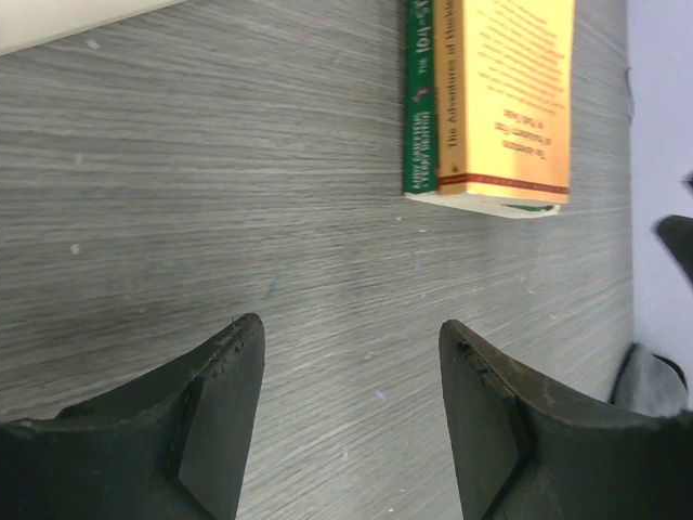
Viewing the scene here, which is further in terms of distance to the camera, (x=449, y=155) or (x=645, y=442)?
(x=449, y=155)

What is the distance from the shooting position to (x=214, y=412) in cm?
9.7

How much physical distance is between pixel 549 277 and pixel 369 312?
218 mm

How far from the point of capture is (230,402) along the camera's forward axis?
10.8cm

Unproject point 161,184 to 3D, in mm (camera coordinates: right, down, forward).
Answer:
(-62, -25, 159)

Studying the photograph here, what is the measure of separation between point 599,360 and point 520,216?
0.244 m

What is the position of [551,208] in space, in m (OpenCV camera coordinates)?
(0.133, -0.033, 0.300)

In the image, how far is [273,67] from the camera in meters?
0.190

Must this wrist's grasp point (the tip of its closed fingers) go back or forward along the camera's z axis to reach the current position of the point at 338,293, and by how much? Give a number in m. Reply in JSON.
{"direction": "forward", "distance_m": 0.068}

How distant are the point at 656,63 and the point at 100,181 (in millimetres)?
613

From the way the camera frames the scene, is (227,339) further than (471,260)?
No

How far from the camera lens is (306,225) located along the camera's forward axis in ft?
0.668

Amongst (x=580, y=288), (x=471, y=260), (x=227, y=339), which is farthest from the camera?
(x=580, y=288)

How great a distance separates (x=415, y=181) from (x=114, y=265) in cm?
15.0

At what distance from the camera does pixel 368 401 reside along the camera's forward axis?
0.760 ft

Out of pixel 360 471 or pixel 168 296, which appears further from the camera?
pixel 360 471

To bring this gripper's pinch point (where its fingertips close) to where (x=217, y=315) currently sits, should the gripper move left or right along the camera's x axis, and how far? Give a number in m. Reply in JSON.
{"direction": "left", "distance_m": 0.049}

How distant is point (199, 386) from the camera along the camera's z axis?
0.288ft

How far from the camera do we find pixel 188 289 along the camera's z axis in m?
0.167

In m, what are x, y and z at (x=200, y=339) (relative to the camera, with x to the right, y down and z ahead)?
(-0.053, 0.029, 0.170)

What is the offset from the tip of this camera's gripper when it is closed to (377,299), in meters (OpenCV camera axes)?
(0.015, 0.001, 0.086)

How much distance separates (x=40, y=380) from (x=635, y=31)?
0.662 metres

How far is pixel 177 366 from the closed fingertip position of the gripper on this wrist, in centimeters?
6.4

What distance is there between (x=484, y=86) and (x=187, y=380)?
0.198 m

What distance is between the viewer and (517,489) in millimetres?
73

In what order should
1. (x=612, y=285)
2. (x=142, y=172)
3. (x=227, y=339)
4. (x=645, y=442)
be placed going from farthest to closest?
1. (x=612, y=285)
2. (x=142, y=172)
3. (x=227, y=339)
4. (x=645, y=442)

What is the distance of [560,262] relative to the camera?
0.397m
